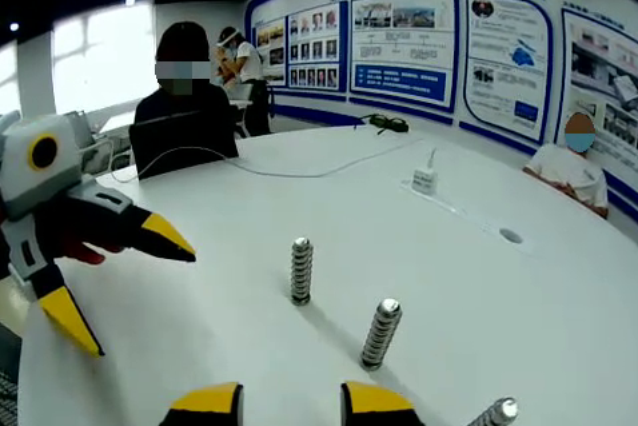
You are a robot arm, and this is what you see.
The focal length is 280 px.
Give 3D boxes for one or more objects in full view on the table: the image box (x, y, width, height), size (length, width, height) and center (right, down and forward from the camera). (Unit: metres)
silver metal spring: [360, 298, 42, 72], [0.014, 0.010, 0.058], [0.038, 0.077, 0.159] m

